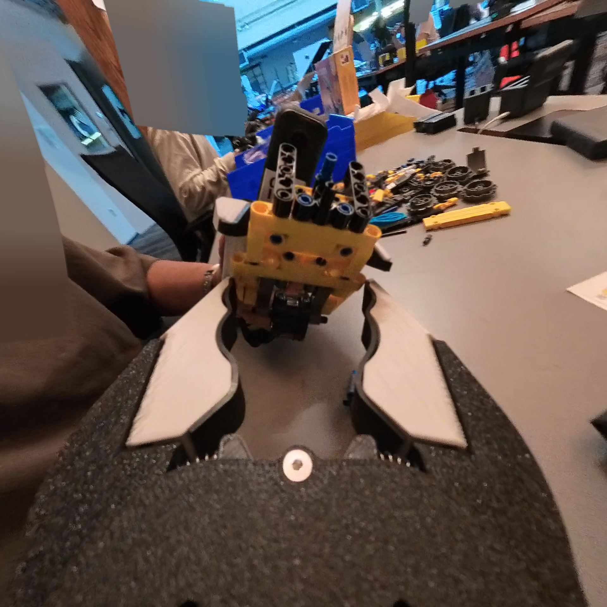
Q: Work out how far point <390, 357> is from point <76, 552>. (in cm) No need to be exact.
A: 8 cm
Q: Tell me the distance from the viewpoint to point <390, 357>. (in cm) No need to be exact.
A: 8 cm
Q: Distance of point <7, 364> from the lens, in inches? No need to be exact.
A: 8 in
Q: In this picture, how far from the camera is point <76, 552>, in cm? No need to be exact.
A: 4 cm
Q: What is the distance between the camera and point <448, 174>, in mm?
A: 390 mm
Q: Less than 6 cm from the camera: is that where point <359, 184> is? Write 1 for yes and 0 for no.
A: 0
